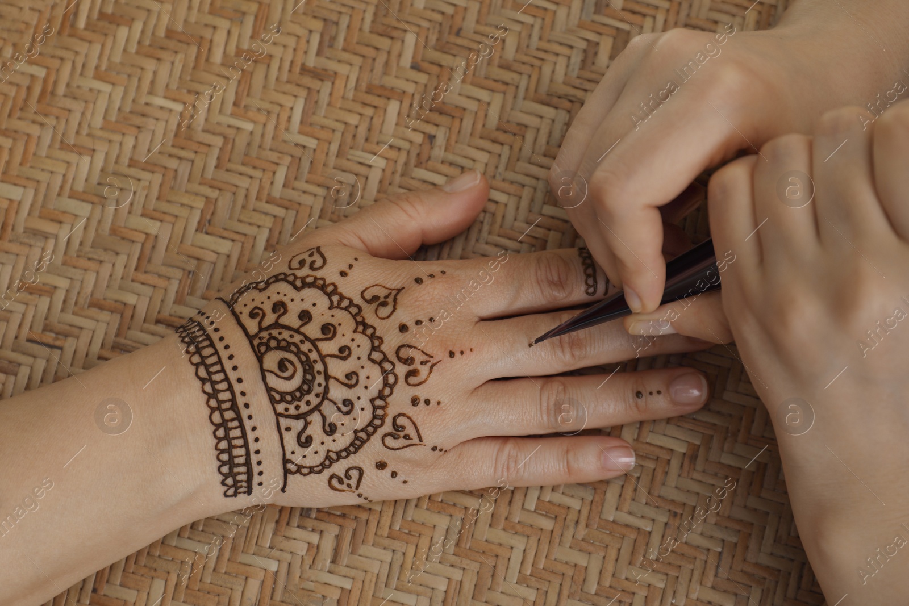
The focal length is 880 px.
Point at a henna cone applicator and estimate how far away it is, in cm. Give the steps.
Position in the image: (677, 287)
Endpoints: (534, 343), (716, 262)
Size in pixels = √((716 − 534)² + (343 − 262)²) = 199 px
Actual size ≈ 6.6 cm
Depth = focal length × actual size / size in pixels = 880 × 6.6 / 199 = 29.2 cm
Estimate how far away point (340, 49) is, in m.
0.347
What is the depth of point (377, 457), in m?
0.327
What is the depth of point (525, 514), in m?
0.327
